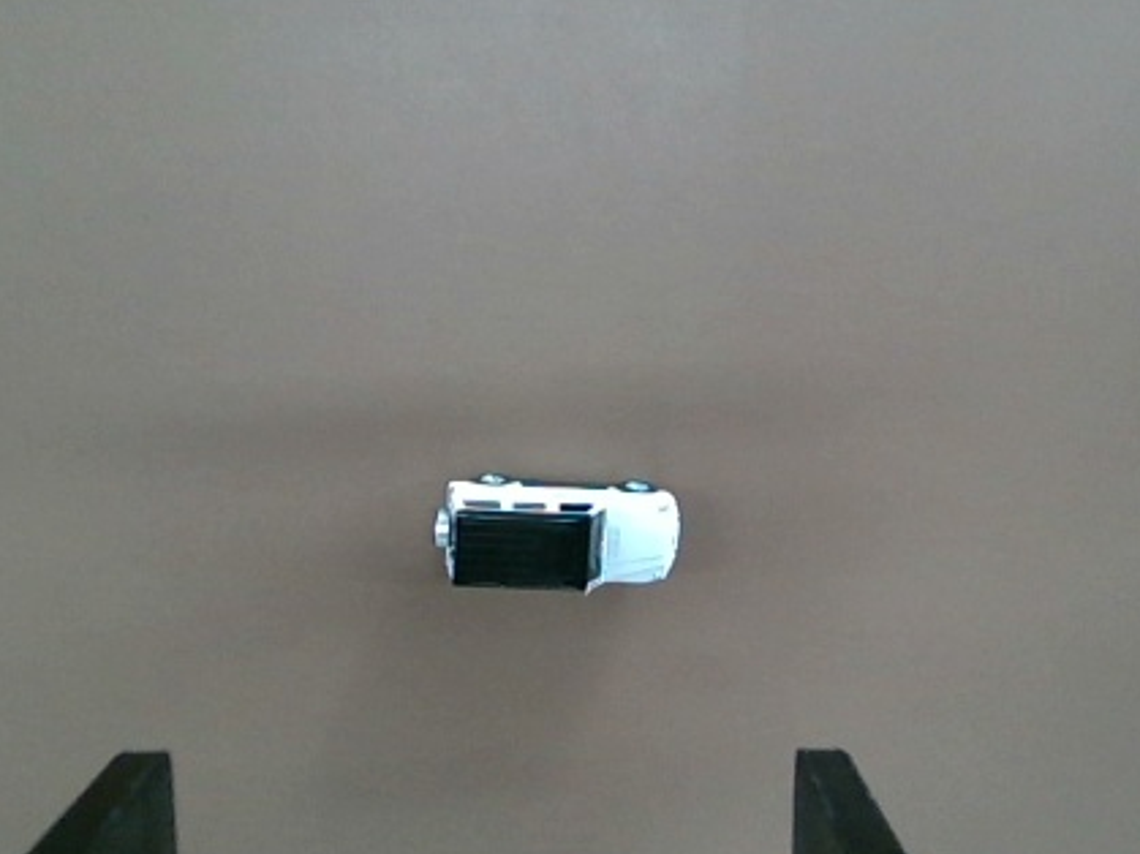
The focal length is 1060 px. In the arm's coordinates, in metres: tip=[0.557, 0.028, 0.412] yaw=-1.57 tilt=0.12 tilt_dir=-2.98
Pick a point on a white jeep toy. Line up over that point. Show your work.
White jeep toy: at (504, 531)
Going straight down, the gripper lands at: (518, 332)
Offset right in the image ~ -0.009 m
Offset up in the image ~ -0.095 m
Image right, in the arm's axes = (cos(yaw), sin(yaw)) = (cos(-1.57), sin(-1.57)) = (0.001, -1.000)
Image up, in the arm's axes = (-sin(yaw), cos(yaw)) = (1.000, 0.001)
Move = offset right * image right + offset up * image up = -0.009 * (0.001, -1.000) + (-0.095) * (1.000, 0.001) = (-0.095, 0.009) m
Target = tip + move = (0.557, 0.028) + (-0.095, 0.009) = (0.462, 0.037) m
Length of the move = sqrt((-0.095)**2 + 0.009**2) = 0.095 m
Lined up before moving (within 0.02 m)? 0.095 >= 0.02, so no
